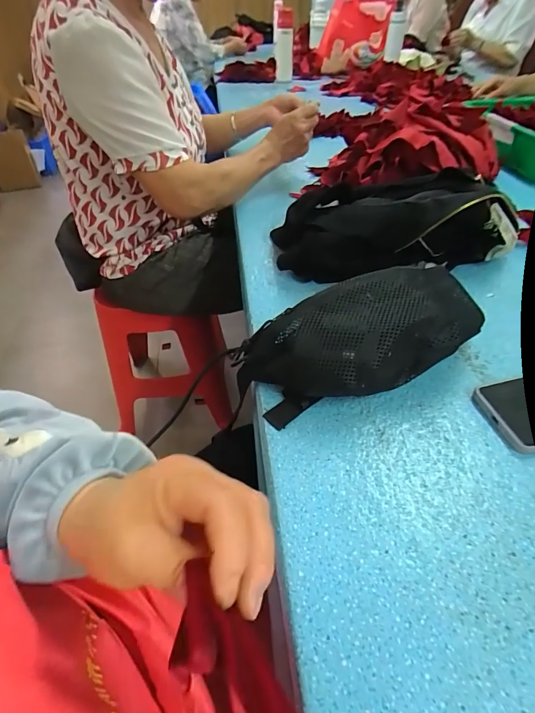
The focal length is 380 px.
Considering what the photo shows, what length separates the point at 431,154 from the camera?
0.66 meters

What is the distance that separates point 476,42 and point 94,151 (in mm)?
1869

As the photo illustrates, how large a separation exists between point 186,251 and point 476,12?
1.94 metres

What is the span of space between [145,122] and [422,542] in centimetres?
63.9

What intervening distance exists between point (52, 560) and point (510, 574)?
311 mm

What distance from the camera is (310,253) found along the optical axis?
1.721ft

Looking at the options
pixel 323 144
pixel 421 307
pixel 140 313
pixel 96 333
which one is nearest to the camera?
pixel 421 307

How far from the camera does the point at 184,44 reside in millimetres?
1992

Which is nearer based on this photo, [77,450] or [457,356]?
[77,450]

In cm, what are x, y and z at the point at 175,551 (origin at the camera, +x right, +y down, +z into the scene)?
(-4.5, 9.4, 18.3)

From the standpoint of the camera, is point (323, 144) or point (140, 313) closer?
point (140, 313)

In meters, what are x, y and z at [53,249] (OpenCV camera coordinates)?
(-1.128, -0.565, 2.001)

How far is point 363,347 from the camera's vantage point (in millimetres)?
349

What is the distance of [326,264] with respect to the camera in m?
0.55

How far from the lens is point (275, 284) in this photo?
546mm

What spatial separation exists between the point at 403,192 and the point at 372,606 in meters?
0.50

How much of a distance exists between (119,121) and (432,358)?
0.55 m

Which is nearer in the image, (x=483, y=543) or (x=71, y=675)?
(x=71, y=675)

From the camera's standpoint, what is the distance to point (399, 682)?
237 mm

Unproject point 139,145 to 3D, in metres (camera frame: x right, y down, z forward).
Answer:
(-0.194, -0.320, 0.575)

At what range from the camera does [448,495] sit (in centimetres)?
32.0

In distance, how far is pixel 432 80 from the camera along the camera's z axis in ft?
3.86

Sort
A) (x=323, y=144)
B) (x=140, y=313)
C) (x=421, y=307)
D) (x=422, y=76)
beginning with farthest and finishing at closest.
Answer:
(x=422, y=76) → (x=323, y=144) → (x=140, y=313) → (x=421, y=307)
